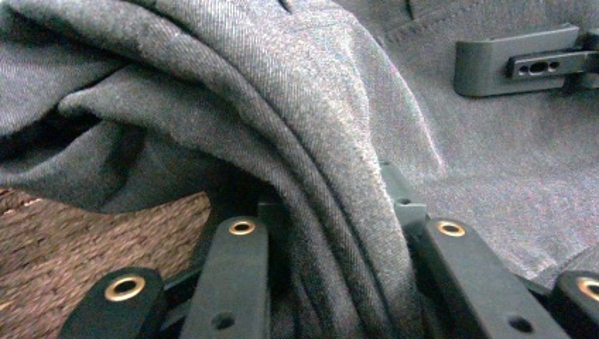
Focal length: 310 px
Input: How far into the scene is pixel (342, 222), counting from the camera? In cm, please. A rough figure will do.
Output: About 6 cm.
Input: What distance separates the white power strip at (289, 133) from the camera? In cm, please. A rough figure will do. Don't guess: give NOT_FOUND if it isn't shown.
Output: NOT_FOUND
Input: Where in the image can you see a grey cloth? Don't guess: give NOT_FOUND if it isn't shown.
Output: (332, 175)
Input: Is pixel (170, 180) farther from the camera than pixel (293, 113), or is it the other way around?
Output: My answer is pixel (170, 180).
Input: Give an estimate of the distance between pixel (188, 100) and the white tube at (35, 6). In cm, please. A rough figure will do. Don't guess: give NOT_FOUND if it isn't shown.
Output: NOT_FOUND
